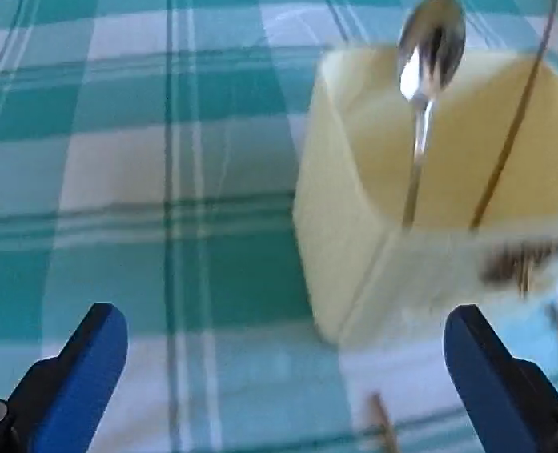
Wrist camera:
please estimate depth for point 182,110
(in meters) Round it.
0.39 meters
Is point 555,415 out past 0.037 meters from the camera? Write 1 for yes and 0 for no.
1
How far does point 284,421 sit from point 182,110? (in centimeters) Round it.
25 centimeters
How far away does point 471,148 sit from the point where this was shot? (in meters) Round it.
0.30 meters
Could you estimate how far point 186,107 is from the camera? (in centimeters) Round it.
39 centimeters
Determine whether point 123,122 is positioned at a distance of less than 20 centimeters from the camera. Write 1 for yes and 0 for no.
0
